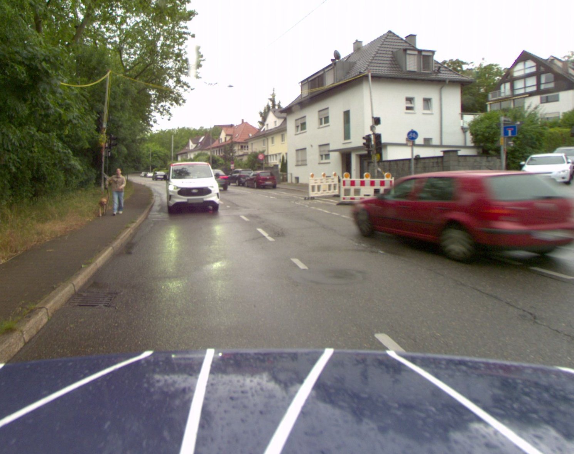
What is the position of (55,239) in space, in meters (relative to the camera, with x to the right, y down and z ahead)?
(-5.12, 0.34, 7.02)

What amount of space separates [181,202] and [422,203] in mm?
8142

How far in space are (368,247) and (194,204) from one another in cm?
660

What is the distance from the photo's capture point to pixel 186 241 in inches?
318

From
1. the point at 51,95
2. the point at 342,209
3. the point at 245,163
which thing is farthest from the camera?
the point at 245,163

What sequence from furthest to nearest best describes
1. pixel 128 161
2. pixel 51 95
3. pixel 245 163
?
pixel 245 163 → pixel 128 161 → pixel 51 95

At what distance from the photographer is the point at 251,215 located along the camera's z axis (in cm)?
1284

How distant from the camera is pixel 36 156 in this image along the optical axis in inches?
363

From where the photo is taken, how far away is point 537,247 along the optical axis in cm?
510

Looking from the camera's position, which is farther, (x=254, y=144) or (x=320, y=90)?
(x=254, y=144)

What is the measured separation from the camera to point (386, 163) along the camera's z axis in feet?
64.5

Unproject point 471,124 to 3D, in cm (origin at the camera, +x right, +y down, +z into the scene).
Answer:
(1069, -627, 2330)

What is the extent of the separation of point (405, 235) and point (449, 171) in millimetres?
9831

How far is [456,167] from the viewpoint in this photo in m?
15.8

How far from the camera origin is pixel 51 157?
27.5 feet

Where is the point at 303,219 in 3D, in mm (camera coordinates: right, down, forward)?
(422, -292, 12090)

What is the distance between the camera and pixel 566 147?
30050 mm

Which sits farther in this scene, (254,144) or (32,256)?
(254,144)

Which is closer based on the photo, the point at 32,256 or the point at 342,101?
the point at 32,256

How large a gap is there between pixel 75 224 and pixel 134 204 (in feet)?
23.6

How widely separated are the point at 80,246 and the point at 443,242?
672cm

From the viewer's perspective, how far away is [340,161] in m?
27.8

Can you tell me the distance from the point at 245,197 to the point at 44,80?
1585 centimetres
